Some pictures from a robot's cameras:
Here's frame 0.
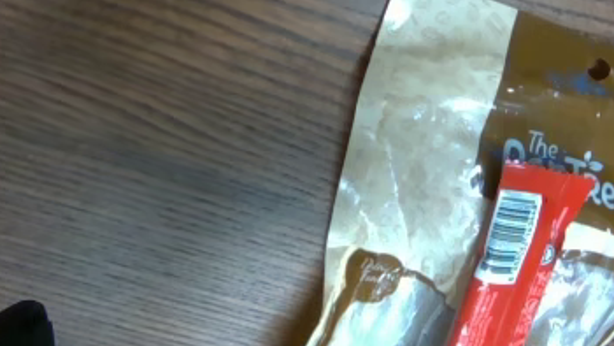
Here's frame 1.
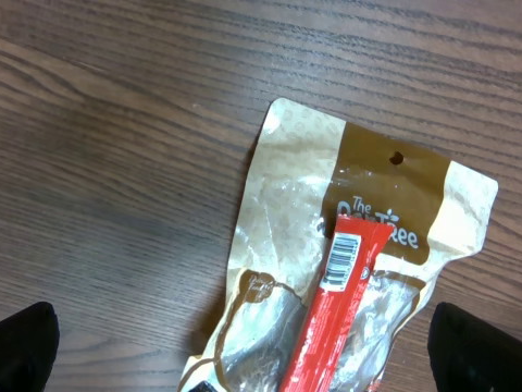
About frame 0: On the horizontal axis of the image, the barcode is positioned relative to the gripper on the right.
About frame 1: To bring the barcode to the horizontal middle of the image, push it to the left.
